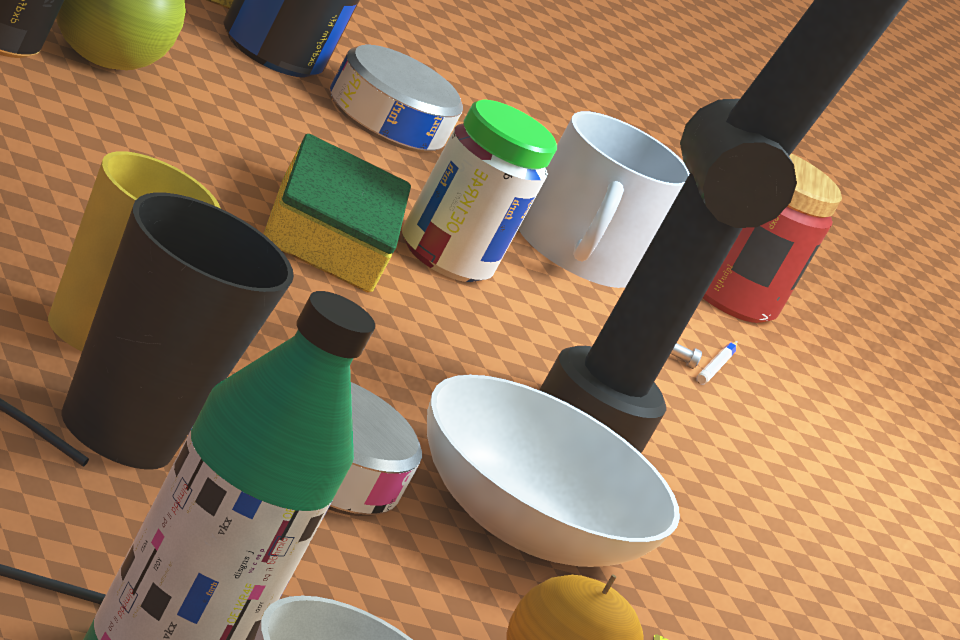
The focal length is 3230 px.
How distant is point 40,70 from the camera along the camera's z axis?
1932 mm

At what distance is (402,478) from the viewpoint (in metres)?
1.621

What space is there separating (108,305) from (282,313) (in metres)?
0.270

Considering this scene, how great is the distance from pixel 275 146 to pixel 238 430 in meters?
0.701

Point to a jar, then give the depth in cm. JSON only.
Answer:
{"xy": [479, 191], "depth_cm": 192.5}

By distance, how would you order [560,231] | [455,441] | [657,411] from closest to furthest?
1. [455,441]
2. [657,411]
3. [560,231]

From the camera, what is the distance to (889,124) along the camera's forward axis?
2709 mm

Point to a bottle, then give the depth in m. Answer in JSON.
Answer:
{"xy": [244, 489], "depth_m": 1.325}

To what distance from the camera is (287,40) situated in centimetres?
210.6

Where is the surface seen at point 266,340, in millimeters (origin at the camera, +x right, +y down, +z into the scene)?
(-116, 11, 1753)

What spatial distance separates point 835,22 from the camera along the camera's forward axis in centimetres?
174.4

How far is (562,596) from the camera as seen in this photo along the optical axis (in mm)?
1524

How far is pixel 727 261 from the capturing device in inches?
83.19

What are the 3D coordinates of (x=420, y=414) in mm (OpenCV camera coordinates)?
(-32, 52, 1764)

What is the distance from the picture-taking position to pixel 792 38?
5.775ft

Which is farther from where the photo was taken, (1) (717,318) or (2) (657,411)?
(1) (717,318)

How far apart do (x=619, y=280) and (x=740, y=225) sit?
0.298 m

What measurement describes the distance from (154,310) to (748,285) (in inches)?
27.00

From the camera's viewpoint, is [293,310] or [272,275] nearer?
[272,275]
